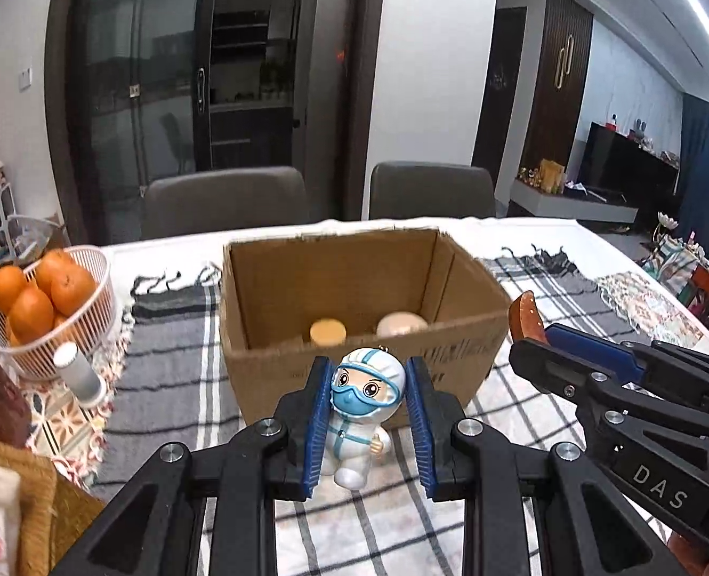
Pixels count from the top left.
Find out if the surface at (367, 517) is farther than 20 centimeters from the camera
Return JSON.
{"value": true}

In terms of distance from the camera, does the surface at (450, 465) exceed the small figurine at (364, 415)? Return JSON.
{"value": false}

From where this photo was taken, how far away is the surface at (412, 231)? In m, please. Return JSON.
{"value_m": 0.347}

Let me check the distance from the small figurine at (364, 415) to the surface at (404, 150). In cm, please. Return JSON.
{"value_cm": 154.8}

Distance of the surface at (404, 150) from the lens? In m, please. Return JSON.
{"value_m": 1.462}

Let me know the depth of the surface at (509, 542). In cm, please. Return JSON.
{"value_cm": 4.2}

